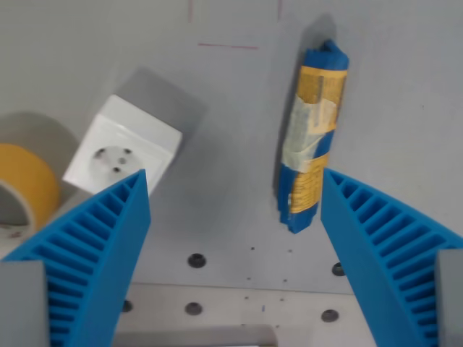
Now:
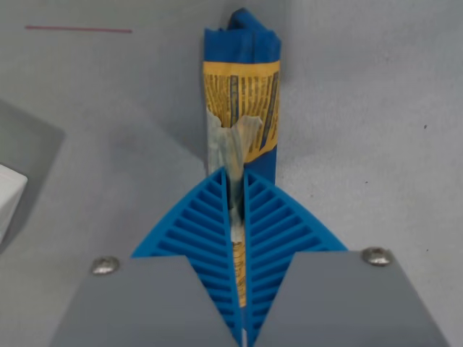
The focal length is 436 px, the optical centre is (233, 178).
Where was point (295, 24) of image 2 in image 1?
[350, 47]
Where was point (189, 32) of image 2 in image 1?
[289, 49]
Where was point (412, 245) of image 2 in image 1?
[411, 184]
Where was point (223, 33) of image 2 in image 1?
[316, 52]
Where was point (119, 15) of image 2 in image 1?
[251, 39]
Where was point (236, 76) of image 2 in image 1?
[323, 76]
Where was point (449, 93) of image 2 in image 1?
[436, 89]
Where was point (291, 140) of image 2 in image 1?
[341, 115]
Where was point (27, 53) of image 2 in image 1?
[194, 59]
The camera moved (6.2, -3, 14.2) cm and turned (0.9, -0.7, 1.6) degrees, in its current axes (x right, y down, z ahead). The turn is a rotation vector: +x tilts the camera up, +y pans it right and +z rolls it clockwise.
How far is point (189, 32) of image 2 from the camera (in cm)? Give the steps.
In image 1: (289, 49)
Lens distortion: small
With the camera's turn undone = (289, 49) rotated by (-0.9, 0.7, -1.6) degrees = (291, 55)
Shift in x = 291 - 189 = 102 px
Pixels from centre = 291 - 233 = 58 px
Depth = (focal length * move right - pixels from centre * move ahead) / shift = (436 * 6.2 - 58 * 14.2) / 102 = (2703.2 - 823.6) / 102 = 1879.6 / 102 = 18.4 cm
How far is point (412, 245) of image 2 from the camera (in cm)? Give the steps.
In image 1: (411, 184)
Lens distortion: small
With the camera's turn undone = (411, 184) rotated by (-0.9, 0.7, -1.6) degrees = (417, 186)
Shift in y = 186 - 245 = -59 px
Pixels from centre = 186 - 178 = 8 px
Depth = (focal length * move down - pixels from centre * move ahead) / shift = (436 * (-3) - 8 * 14.2) / (-59) = (-1308 - 113.6) / (-59) = -1421.6 / (-59) = 24.1 cm
